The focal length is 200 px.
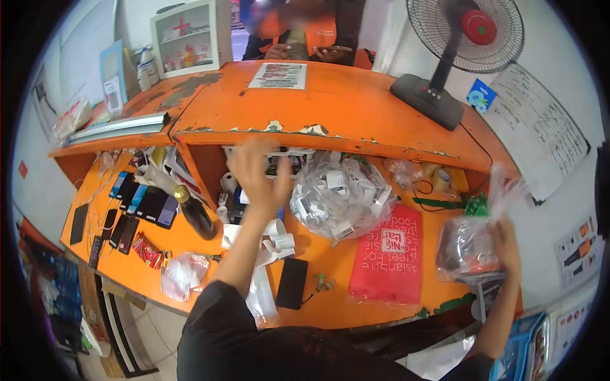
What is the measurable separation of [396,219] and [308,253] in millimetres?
342

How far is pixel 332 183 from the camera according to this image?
1.890ft

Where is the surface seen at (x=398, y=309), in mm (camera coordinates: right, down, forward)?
(269, 369, 486)

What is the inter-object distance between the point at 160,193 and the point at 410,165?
1.092 m

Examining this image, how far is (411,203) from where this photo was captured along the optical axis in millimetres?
762

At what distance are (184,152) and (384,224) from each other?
65.6 cm

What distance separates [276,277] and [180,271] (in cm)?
32.1

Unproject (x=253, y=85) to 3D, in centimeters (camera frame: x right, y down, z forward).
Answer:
(-15.4, -27.9, 44.6)

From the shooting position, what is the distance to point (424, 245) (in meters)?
0.635

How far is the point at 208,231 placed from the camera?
553mm

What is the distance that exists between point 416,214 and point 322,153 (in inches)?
17.93

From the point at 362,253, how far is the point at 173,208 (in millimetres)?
711

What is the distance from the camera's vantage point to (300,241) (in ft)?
2.137

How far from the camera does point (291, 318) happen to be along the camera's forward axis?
0.471 meters

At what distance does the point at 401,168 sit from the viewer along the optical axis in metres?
0.790

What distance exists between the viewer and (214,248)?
57.8cm

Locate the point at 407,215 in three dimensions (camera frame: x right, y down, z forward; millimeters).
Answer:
(378, 97, 707)

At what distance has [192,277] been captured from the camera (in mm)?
482
